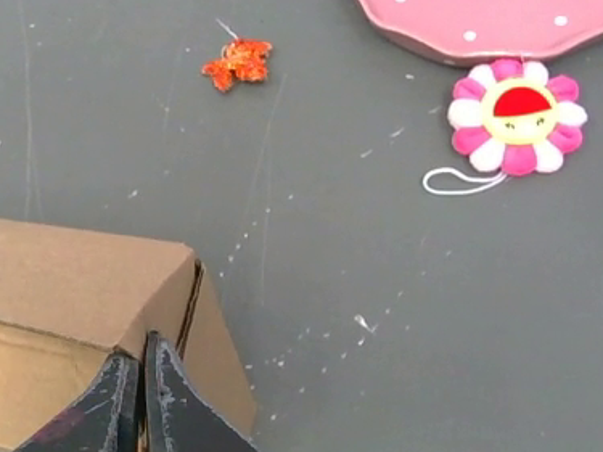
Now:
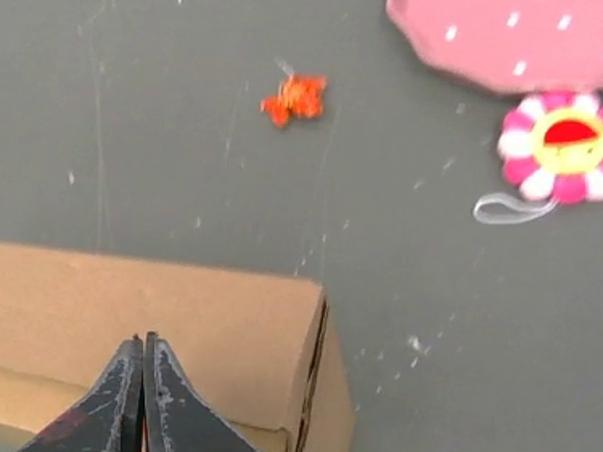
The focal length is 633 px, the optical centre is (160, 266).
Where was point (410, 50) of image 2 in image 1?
[359, 13]
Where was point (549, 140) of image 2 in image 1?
[499, 110]
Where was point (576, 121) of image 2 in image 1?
[526, 91]
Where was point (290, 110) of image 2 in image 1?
[233, 73]
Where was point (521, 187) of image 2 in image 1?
[471, 158]
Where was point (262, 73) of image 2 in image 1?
[204, 34]
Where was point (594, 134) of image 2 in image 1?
[543, 105]
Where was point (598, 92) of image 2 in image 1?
[548, 62]
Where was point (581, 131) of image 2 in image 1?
[530, 101]
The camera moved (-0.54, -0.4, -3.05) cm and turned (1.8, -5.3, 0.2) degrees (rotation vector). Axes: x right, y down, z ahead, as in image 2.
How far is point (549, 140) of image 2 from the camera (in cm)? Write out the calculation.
Same point in image 1: (499, 110)
Lens distortion: small
Corrected for the turn = (499, 110) rotated by (-1.8, 5.3, -0.2) degrees = (575, 121)
Parallax in x = 575 - 549 = 26 px
Pixels from centre = 575 - 160 = 415 px
Depth = (focal length * move right - pixels from centre * move ahead) / parallax = (633 * (-0.54) - 415 * (-3.05)) / 26 = (-341.82 - (-1265.75)) / 26 = 923.93 / 26 = 35.5 cm
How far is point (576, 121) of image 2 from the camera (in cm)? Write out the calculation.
Same point in image 1: (526, 91)
Lens distortion: too large to triangulate
Depth: about 36.0 cm
